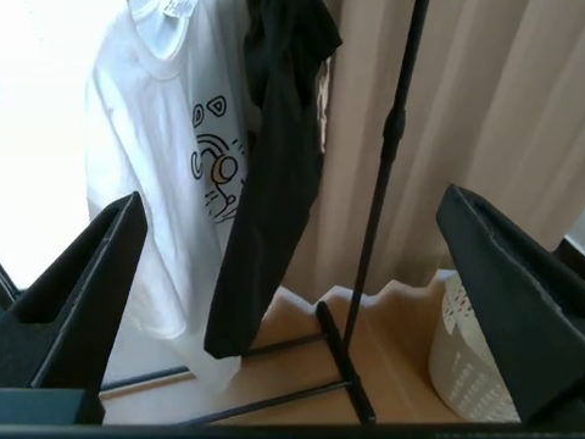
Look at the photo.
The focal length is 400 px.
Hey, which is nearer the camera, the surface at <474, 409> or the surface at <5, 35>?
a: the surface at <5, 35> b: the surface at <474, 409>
a
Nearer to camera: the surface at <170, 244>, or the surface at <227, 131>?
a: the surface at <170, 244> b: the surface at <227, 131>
a
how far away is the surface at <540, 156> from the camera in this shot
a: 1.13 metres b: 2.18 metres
a
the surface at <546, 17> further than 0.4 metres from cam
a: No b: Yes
b
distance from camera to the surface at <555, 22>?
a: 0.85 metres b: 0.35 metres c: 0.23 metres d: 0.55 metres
a
